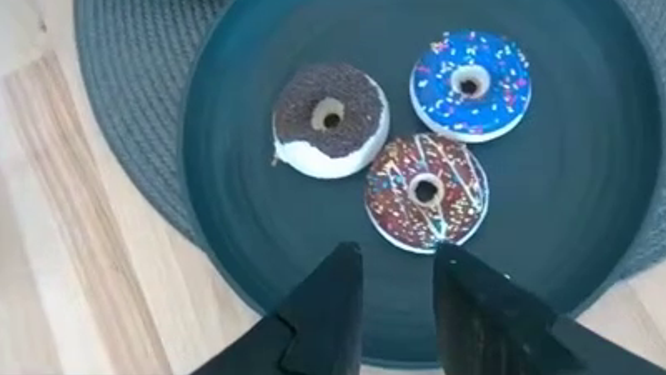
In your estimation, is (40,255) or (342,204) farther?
(40,255)

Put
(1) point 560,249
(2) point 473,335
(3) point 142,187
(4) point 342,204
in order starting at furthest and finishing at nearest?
1. (3) point 142,187
2. (4) point 342,204
3. (1) point 560,249
4. (2) point 473,335

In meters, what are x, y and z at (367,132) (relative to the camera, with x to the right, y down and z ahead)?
(0.014, -0.022, 0.219)

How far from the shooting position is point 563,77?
225mm

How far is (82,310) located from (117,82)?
111 millimetres

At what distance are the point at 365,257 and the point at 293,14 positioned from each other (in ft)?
0.379

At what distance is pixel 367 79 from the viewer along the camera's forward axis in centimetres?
22.5

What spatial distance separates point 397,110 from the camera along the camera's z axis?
0.233m

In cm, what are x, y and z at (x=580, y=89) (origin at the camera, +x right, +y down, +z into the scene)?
(10.4, -4.1, 22.2)

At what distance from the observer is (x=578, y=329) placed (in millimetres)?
70

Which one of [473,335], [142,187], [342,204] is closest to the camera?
[473,335]

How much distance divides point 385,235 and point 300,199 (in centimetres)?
4.2

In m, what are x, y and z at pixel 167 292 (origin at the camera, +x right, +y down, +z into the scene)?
(-0.074, 0.047, 0.246)

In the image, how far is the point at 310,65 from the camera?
0.244m

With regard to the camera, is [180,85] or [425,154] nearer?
[425,154]

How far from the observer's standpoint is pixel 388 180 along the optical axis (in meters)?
0.215

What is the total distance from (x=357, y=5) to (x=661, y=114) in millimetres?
136

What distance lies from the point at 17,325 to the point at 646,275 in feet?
0.911

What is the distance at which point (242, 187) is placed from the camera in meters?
0.235

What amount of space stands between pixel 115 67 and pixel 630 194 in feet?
0.801

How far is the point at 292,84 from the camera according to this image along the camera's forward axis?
231 millimetres

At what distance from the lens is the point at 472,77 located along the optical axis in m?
0.221
